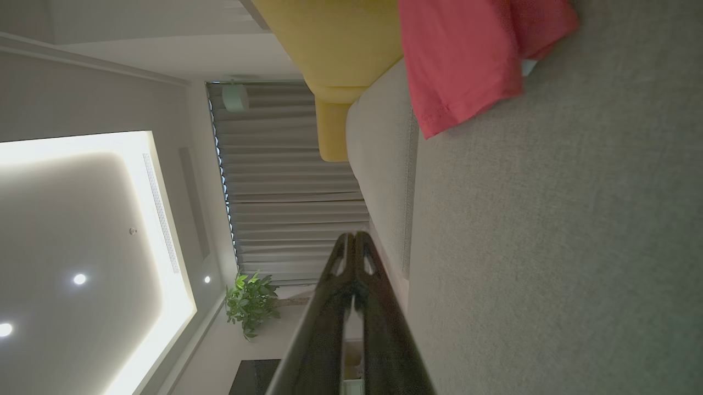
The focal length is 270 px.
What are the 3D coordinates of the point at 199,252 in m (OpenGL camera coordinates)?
(-2.074, -0.448, -3.648)

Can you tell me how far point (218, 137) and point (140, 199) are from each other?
1378 millimetres

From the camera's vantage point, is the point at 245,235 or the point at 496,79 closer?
the point at 496,79

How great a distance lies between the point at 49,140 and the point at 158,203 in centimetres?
118.1

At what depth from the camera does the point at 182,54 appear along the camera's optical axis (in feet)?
6.318

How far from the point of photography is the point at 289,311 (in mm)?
3744

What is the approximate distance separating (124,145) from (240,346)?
2438 mm

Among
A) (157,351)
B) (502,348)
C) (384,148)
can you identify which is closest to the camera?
(502,348)

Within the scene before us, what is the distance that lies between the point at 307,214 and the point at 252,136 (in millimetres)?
1291

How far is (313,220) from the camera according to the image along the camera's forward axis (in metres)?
4.010

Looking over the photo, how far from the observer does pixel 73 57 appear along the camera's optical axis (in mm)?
1722

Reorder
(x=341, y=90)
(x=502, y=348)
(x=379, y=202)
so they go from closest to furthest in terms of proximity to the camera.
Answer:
(x=502, y=348), (x=379, y=202), (x=341, y=90)

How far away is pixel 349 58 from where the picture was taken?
0.802 metres

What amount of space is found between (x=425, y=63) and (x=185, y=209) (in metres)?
3.821

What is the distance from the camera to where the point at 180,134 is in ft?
10.713

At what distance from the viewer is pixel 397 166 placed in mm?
615

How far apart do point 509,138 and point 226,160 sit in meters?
4.005

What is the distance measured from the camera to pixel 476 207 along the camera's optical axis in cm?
20.5

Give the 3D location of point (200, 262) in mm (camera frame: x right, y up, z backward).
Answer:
(-2070, -593, -3667)

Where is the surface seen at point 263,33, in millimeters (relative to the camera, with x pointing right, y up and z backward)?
(-507, 1074, -1537)

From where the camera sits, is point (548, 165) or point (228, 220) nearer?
point (548, 165)

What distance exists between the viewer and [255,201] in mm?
3867

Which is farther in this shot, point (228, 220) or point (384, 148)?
point (228, 220)
